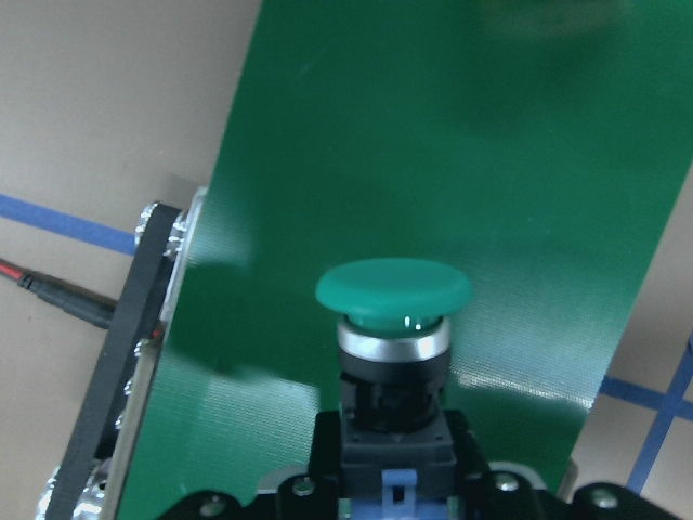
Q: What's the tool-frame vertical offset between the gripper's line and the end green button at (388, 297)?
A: You need 0.053 m up.
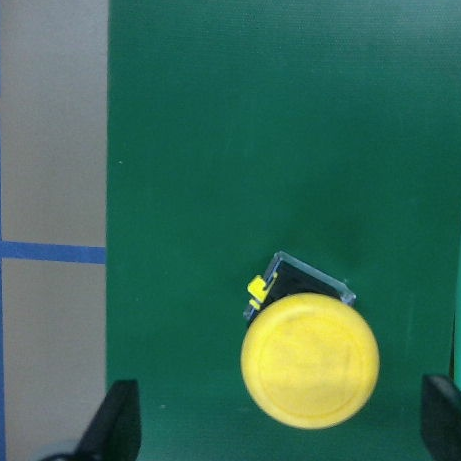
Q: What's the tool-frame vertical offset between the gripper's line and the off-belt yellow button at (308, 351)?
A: You need 0.018 m up.
